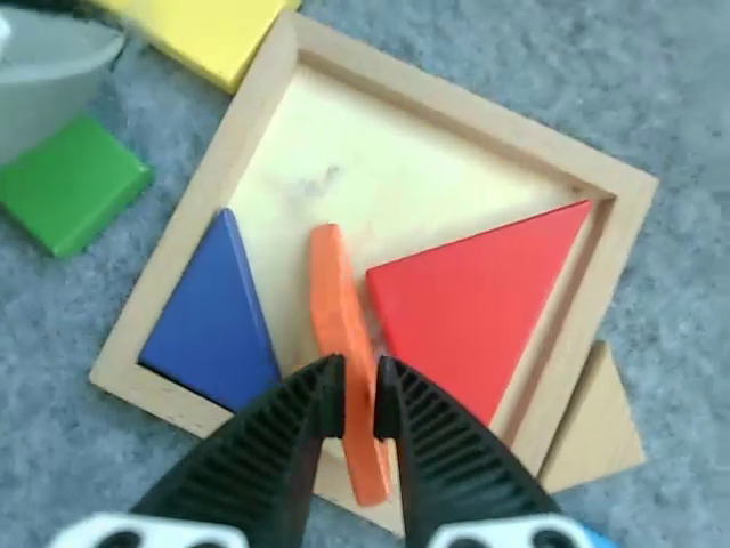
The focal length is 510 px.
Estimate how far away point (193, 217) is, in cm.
14.3
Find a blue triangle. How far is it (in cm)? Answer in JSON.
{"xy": [211, 321], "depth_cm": 13.8}
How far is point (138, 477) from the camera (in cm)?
14.2
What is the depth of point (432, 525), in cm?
7.7
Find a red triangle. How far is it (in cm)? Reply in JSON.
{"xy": [479, 301], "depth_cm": 14.1}
